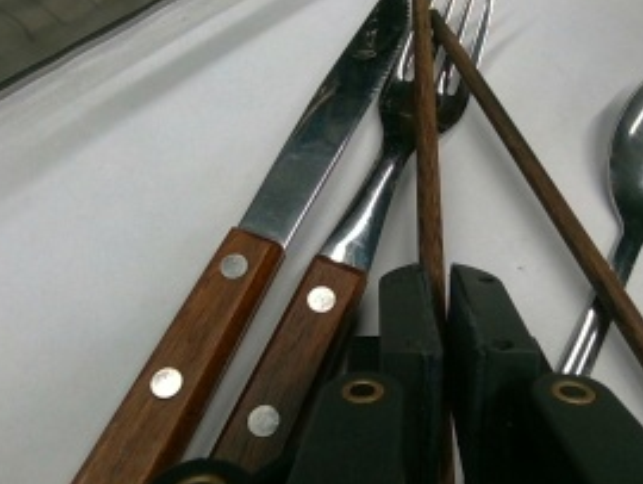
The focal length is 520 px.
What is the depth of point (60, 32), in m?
0.139
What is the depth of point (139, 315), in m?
0.114
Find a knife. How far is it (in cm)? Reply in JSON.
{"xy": [139, 447], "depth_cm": 9.4}
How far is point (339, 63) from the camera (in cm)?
14.6
